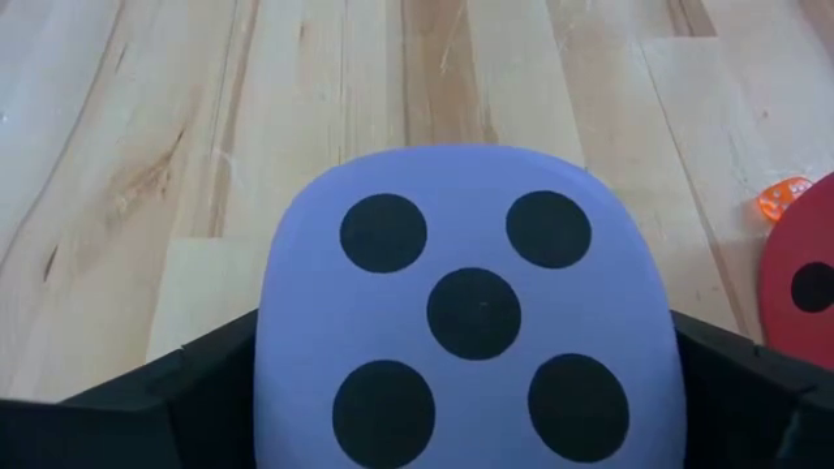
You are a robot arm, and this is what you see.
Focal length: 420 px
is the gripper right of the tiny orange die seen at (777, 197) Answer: nope
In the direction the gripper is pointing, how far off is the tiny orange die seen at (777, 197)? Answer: 7.3 centimetres
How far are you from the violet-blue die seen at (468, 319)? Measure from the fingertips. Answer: 3.8 centimetres
